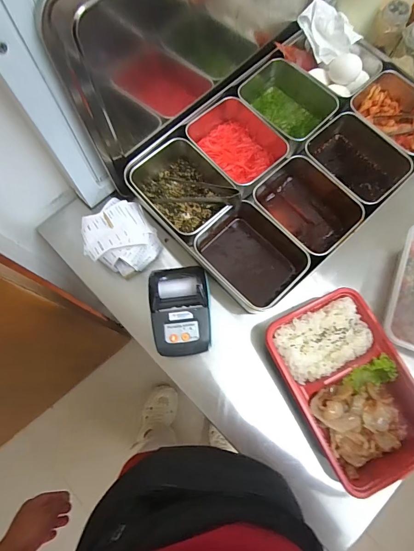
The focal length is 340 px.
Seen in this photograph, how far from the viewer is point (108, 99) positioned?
1.658 feet

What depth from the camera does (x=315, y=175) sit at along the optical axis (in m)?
0.506

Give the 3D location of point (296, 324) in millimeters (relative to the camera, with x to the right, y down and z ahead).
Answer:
(116, 63, 438)

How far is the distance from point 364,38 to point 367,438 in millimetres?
596

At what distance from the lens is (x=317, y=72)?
1.782ft

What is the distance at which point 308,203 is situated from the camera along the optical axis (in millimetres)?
518

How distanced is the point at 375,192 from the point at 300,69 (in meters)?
0.224

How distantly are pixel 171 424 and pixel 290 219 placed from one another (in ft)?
2.913

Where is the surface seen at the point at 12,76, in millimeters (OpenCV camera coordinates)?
(-161, -165, 280)

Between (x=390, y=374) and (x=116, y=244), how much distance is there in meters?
0.392

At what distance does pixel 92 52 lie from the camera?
53.1 centimetres

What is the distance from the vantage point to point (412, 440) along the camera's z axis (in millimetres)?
411

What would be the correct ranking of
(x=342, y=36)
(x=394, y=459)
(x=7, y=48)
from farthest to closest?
(x=342, y=36) → (x=394, y=459) → (x=7, y=48)

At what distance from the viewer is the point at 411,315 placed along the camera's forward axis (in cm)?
43.9

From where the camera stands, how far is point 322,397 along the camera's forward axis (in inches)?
17.24

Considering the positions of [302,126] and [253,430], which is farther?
[302,126]

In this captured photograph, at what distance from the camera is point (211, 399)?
44.6 centimetres

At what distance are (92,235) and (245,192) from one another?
0.226 metres

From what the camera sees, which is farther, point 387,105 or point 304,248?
point 387,105

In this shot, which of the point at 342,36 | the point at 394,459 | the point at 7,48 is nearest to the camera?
the point at 7,48

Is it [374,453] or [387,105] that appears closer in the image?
[374,453]

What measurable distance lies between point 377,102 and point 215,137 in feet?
0.895

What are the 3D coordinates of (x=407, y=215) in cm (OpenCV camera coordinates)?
(37.2, -11.2, 62.6)
